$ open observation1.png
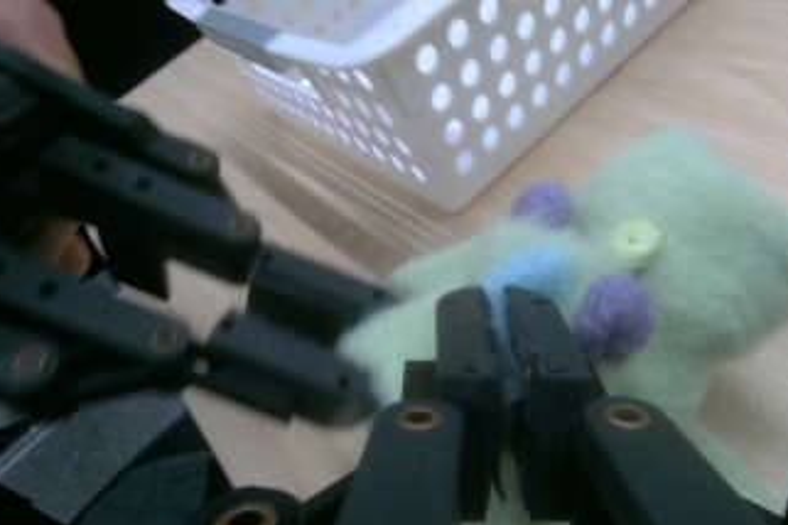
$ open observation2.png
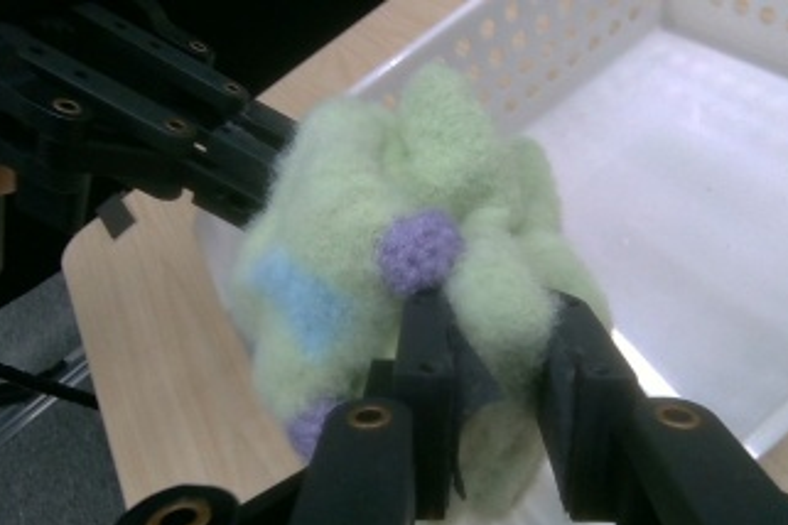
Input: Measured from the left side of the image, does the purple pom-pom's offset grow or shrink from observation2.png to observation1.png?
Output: grow
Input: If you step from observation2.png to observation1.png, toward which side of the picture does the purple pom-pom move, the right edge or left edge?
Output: right edge
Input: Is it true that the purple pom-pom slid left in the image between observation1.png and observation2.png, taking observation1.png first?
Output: yes
